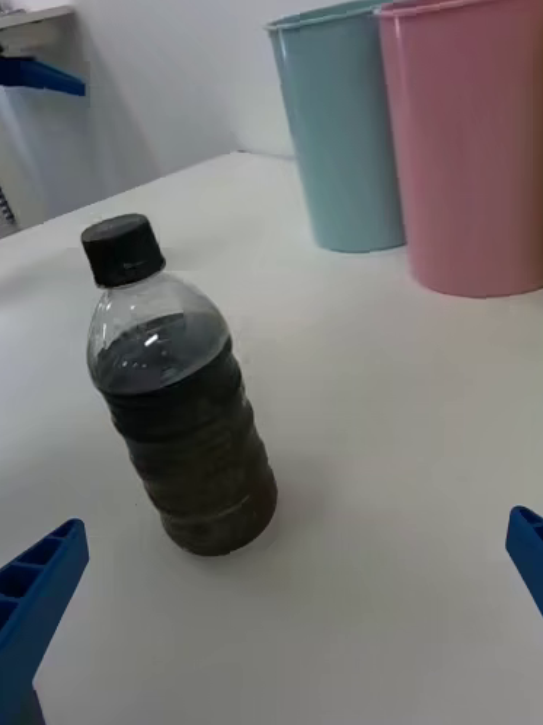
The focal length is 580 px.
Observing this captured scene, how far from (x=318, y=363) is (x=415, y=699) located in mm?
260

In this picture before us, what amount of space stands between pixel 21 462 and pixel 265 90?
74.4 cm

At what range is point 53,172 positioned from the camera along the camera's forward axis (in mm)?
2059

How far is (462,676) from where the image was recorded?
0.764 ft

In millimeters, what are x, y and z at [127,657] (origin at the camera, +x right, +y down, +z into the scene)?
(-69, 143, 276)

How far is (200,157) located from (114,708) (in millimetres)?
1122

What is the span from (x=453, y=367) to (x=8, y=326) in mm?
479

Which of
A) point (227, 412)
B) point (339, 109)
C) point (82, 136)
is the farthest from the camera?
point (82, 136)

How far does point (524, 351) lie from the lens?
15.83 inches

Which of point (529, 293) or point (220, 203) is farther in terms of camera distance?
point (220, 203)

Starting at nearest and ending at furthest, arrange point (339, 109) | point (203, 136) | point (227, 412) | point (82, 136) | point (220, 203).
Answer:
point (227, 412) < point (339, 109) < point (220, 203) < point (203, 136) < point (82, 136)

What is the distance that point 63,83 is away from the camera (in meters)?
0.509

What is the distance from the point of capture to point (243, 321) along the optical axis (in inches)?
20.88

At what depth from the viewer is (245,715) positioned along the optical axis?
0.240m

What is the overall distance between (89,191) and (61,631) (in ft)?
5.796

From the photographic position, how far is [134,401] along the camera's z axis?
25.6 cm

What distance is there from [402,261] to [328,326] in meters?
0.127

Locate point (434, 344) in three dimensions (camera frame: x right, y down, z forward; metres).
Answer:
(0.125, -0.014, 0.436)

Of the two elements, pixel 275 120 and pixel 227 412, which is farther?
pixel 275 120

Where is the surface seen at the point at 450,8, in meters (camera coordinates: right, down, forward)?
(0.115, -0.228, 0.362)

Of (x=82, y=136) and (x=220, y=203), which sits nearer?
(x=220, y=203)

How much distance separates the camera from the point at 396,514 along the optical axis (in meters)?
0.311

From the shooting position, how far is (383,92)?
0.503 meters
